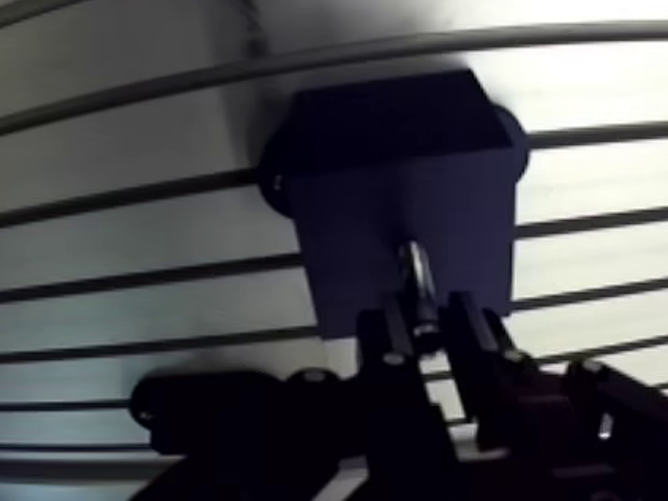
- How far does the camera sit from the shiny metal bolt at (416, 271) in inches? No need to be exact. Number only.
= 8
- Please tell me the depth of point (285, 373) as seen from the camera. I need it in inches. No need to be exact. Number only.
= 14
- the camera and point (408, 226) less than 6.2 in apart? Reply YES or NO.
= NO
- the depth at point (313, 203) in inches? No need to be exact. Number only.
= 8
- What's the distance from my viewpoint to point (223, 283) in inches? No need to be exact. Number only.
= 12
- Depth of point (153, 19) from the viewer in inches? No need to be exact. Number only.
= 9
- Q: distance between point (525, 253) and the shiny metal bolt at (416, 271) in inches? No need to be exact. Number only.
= 5
